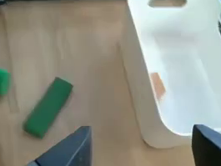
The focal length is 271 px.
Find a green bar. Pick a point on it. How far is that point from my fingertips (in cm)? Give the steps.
Where the fingertips would meet: pixel (145, 135), depth ≈ 10.9 cm
Green bar: pixel (48, 107), depth ≈ 32.1 cm
Ahead = object depth - fingertip depth = 32.1 - 10.9 = 21.2 cm
Right of the fingertips ≈ -9.4 cm
Down from the fingertips ≈ 0.3 cm
Straight-line distance = sqrt(ahead^2 + right^2 + down^2) = sqrt(21.2^2 + (-9.4)^2 + 0.3^2) = 23.2 cm
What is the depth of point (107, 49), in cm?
39.4
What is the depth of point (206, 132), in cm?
9.7
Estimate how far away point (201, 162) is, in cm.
9.5
